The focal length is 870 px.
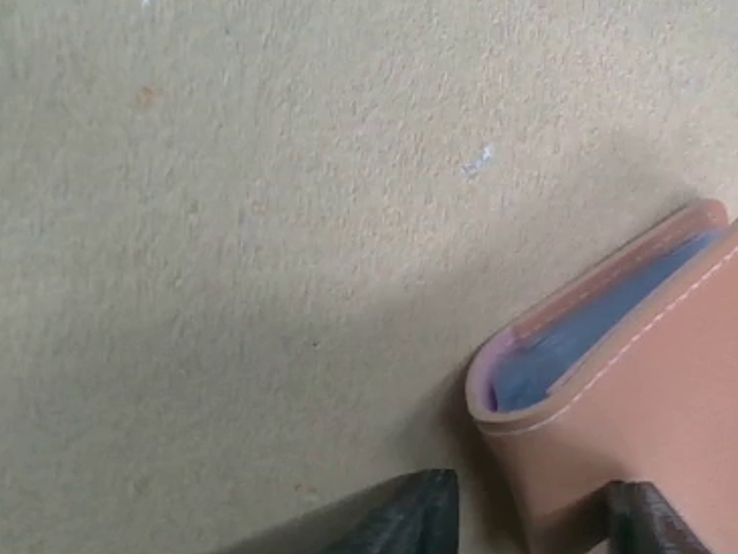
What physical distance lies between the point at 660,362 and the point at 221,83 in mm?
80

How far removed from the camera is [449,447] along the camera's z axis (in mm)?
152

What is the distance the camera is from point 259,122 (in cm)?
12.9

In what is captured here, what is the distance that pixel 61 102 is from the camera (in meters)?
0.12

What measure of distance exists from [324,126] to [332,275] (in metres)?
0.02

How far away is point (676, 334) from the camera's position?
0.14 meters

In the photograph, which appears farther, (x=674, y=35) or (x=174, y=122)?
(x=674, y=35)

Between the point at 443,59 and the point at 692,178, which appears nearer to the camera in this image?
the point at 443,59

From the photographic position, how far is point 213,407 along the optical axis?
0.426ft

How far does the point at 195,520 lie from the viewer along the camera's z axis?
130 millimetres

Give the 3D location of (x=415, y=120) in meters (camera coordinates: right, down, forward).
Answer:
(0.008, -0.024, 0.141)

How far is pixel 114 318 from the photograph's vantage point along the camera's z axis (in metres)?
0.12

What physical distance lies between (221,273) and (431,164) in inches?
1.50

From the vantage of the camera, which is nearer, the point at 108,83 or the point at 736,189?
the point at 108,83

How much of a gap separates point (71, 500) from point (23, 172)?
42mm

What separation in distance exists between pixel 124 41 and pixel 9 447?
2.04 inches

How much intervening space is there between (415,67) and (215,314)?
0.159 feet

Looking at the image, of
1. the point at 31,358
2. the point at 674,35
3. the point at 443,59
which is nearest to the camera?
the point at 31,358

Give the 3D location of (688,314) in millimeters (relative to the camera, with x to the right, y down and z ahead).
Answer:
(55, 6, 144)

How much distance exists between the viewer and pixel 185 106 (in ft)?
0.40

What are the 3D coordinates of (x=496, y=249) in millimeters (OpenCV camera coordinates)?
(22, -5, 152)

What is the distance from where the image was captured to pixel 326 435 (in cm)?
13.9

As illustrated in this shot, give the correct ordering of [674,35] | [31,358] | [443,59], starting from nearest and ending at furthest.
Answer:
[31,358] < [443,59] < [674,35]
